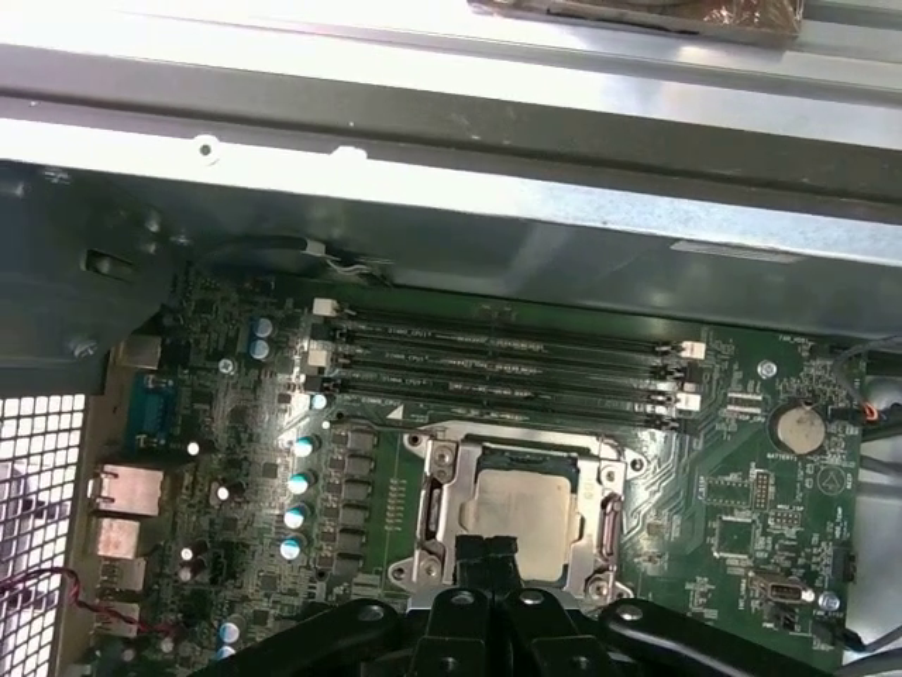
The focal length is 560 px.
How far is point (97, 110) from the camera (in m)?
0.088
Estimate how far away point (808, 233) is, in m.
0.089
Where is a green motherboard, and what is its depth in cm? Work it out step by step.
Location: (292, 398)
Edges: (166, 474), (853, 500)
Span in pixels = sqrt((853 - 166)**2 + (500 - 474)**2) = 687 px
Actual span ~ 28.2 cm
Depth = focal length * actual span / span in pixels = 560 * 28.2 / 687 = 23.0 cm
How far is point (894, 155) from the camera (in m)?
0.088
